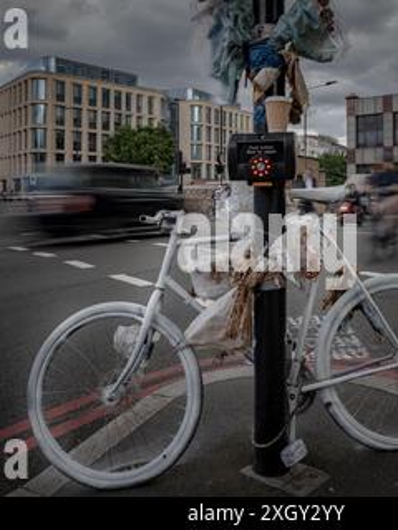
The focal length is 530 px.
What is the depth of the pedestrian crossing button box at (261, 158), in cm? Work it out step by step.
Edges: (227, 158), (295, 158)
Actual size ≈ 29.2 cm
Size in pixels = 295 - 227 = 68 px
Depth = focal length × actual size / size in pixels = 530 × 29.2 / 68 = 227.6 cm
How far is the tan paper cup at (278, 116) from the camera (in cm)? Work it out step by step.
Edges: (277, 96), (277, 132)
Actual size ≈ 16.4 cm
Size in pixels = 132 - 96 = 36 px
Depth = focal length × actual size / size in pixels = 530 × 16.4 / 36 = 241.4 cm
